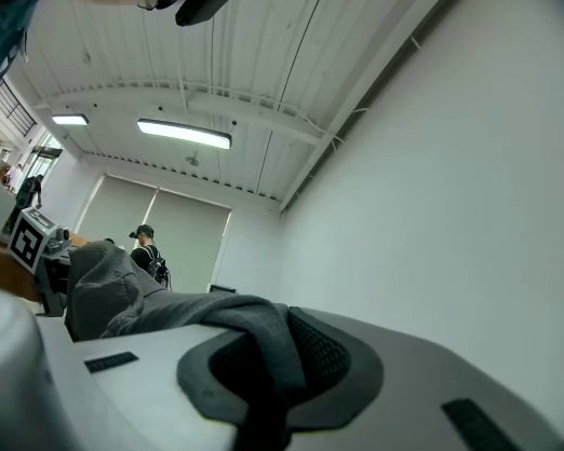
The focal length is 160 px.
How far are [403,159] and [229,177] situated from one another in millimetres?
2719

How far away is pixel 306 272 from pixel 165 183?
330.3 cm

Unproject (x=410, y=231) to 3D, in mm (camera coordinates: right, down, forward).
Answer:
(543, 22, 583)

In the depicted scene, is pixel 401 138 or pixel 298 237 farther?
pixel 298 237

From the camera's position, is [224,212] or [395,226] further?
[224,212]

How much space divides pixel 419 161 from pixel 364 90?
79.2 cm

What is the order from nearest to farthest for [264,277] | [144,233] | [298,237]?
[144,233], [298,237], [264,277]

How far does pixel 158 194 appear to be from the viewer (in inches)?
117.02

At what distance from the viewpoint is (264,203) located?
129.39 inches

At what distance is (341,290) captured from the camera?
94.3 centimetres

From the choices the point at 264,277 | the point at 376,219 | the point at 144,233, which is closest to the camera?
the point at 376,219

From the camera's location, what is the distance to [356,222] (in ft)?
3.275

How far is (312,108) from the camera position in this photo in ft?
4.525

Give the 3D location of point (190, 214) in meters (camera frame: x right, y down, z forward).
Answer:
(-1.827, -0.235, 3.032)

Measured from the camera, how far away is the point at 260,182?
9.289ft

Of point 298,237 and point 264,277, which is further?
point 264,277

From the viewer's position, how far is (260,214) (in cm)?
322.8

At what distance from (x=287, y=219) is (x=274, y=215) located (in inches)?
14.47

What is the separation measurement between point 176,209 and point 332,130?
10.232 feet

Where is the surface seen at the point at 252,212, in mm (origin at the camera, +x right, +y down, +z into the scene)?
(-591, -270, 3207)

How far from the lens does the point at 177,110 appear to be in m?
1.511

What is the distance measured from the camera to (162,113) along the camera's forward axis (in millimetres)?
1571

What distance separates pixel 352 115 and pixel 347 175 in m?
0.650
